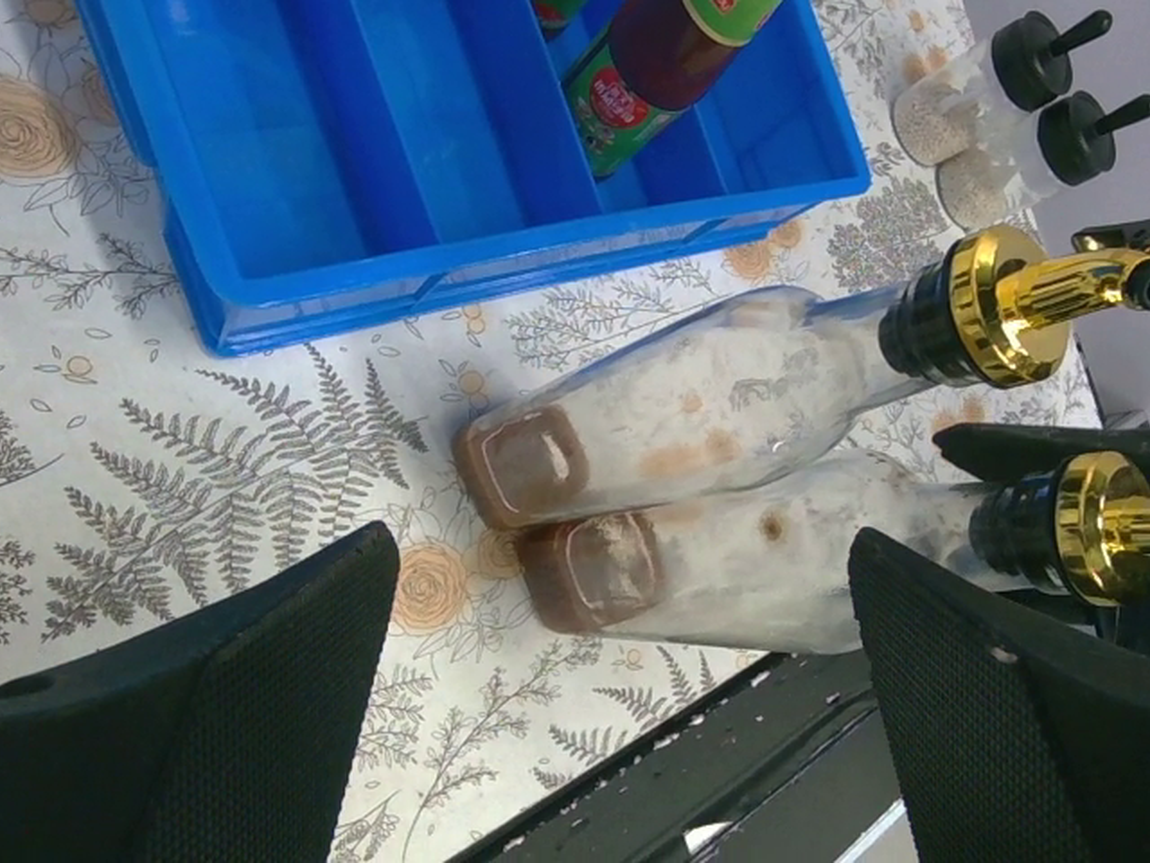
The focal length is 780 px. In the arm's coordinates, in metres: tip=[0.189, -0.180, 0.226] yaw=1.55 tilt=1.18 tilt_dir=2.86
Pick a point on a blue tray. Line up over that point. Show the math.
Blue tray: at (349, 126)
Going straight down, the gripper lands at: (353, 582)
Gap right in the picture ≈ -0.026 m
Gap up in the picture ≈ 0.196 m
Picture right, in the arm's axes = (cos(yaw), sin(yaw)) = (cos(1.55), sin(1.55)) = (0.021, 1.000)
Picture up, in the arm's axes = (-sin(yaw), cos(yaw)) = (-1.000, 0.021)
Move = gap right × picture right + gap up × picture up = -0.026 × (0.021, 1.000) + 0.196 × (-1.000, 0.021) = (-0.197, -0.022) m
New position = tip + move = (0.189, -0.180) + (-0.197, -0.022) = (-0.008, -0.202) m
Distance to move = √((-0.197)² + (-0.022)²) = 0.198 m
Already lined up (within 0.02 m)? 0.198 ≥ 0.02, so no
